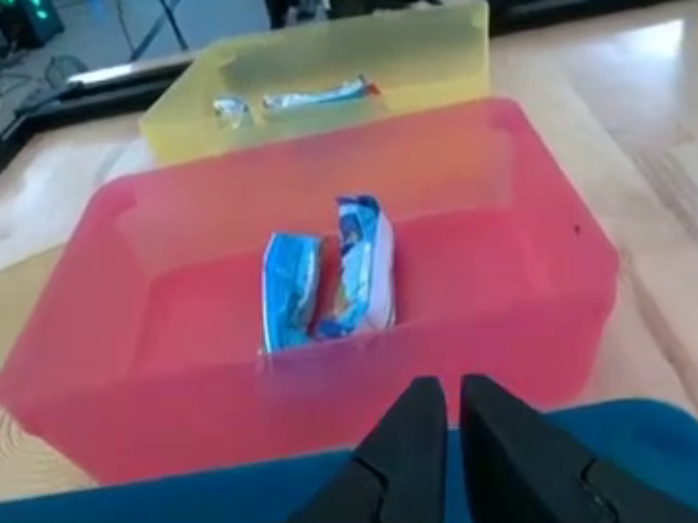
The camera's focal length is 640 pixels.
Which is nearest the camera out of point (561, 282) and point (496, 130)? Point (561, 282)
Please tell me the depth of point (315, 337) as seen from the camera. 30.7 centimeters
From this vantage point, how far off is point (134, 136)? 63.5 centimeters
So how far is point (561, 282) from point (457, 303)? 5.8 centimeters
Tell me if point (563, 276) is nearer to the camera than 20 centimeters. Nope
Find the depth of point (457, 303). 33.6 centimeters
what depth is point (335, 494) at 6.6 centimeters
